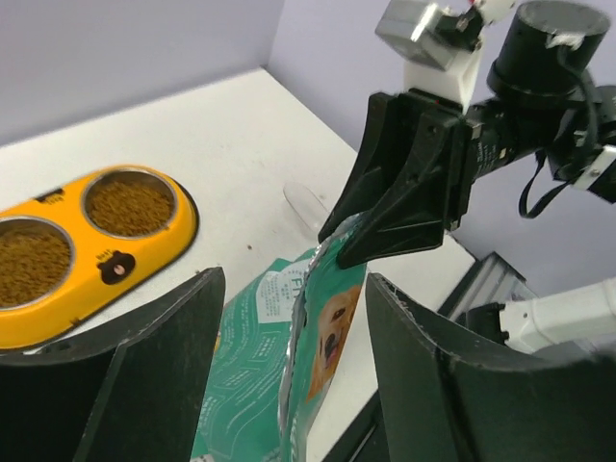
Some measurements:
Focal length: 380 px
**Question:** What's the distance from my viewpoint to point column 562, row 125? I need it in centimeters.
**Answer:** 28.6

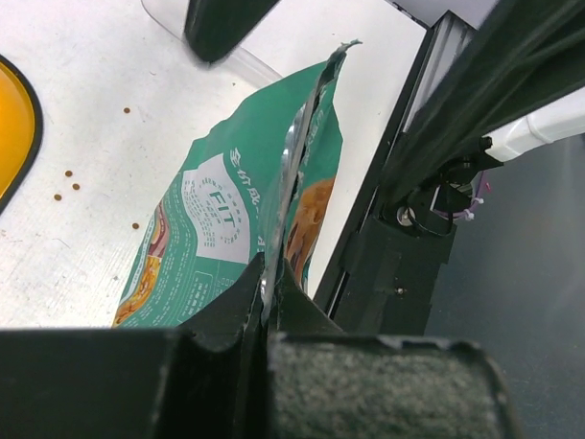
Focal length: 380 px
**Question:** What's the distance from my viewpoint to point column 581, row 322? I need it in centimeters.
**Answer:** 62.3

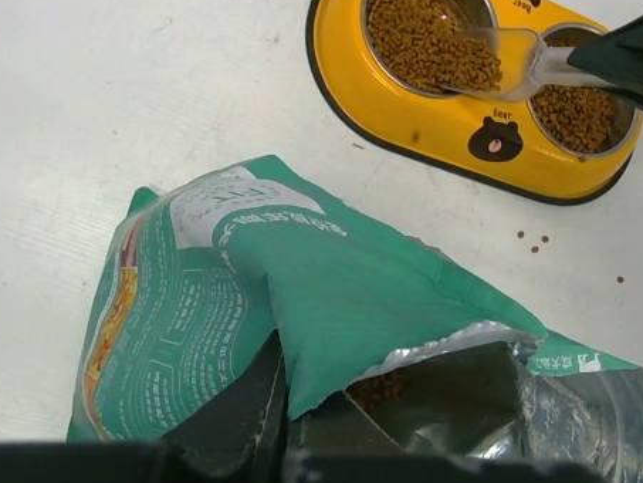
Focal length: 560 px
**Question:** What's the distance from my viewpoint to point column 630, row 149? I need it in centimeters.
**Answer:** 58.2

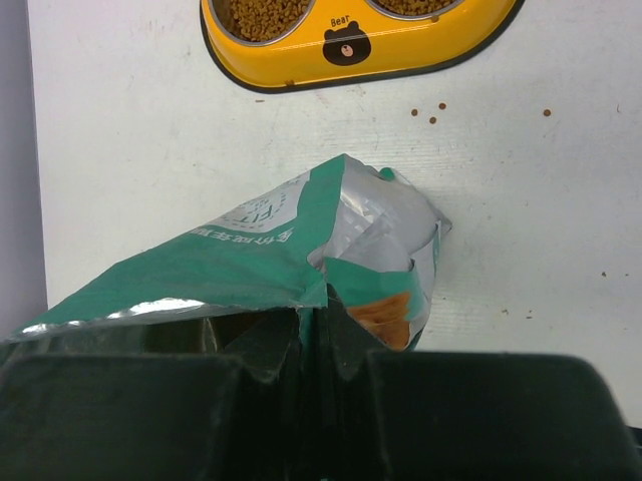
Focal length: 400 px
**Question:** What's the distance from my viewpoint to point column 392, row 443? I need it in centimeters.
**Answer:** 3.2

